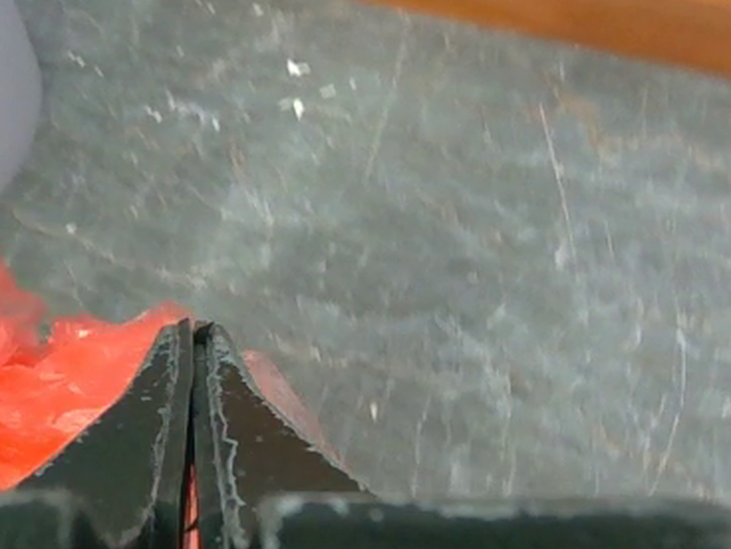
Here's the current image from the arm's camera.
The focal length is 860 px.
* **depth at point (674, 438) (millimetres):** 365
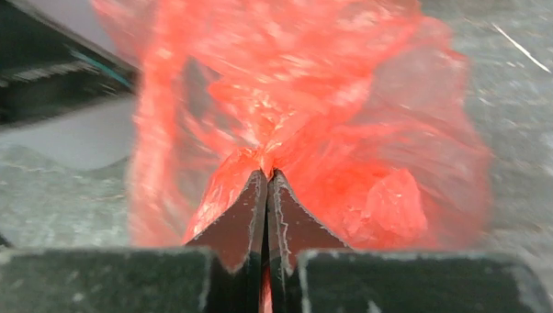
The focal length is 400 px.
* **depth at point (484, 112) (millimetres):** 331
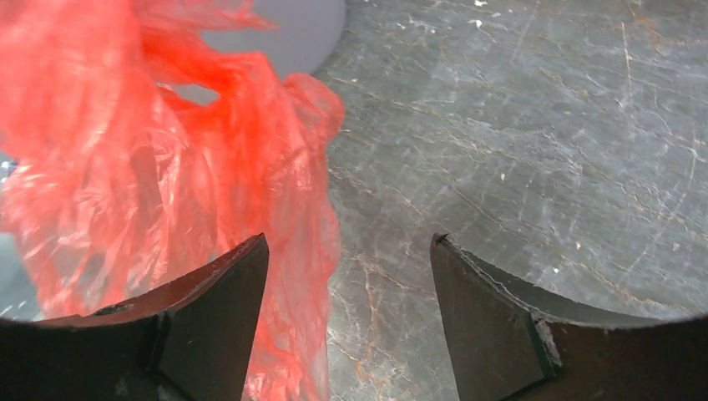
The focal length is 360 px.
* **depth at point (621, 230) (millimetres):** 251
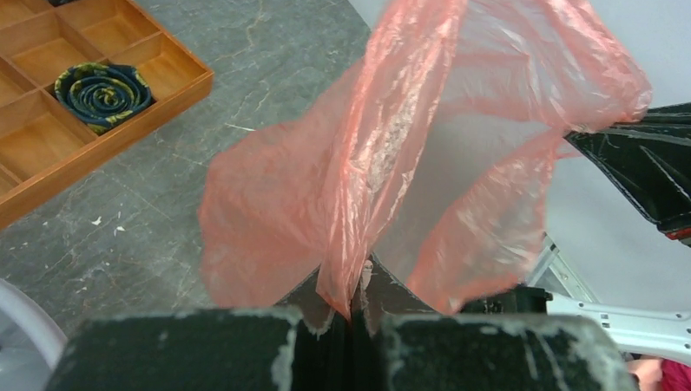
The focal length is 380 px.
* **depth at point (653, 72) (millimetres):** 515
